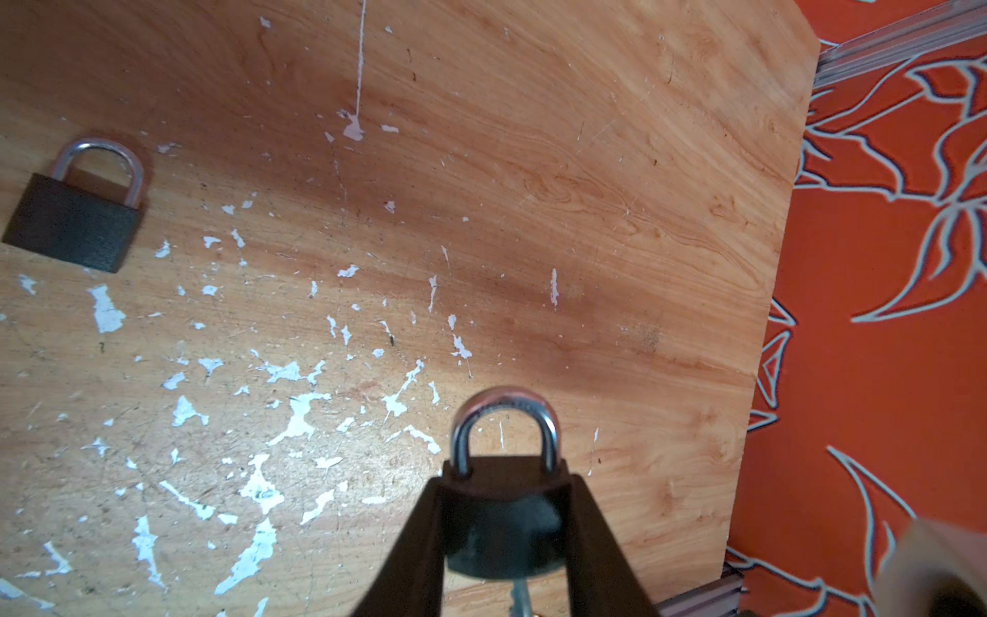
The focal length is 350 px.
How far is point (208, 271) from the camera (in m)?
0.173
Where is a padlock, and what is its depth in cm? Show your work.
Location: (505, 512)
Opposite edges: (505, 387), (505, 579)
Span in pixels = 579 - 387 = 192 px
Real span ≈ 4.3 cm
Distance from the camera = focal length × real span / span in pixels = 350 × 4.3 / 192 = 7.8 cm
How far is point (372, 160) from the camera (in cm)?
20.7
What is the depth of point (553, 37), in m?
0.263
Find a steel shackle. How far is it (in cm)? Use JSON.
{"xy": [505, 397], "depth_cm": 8.1}
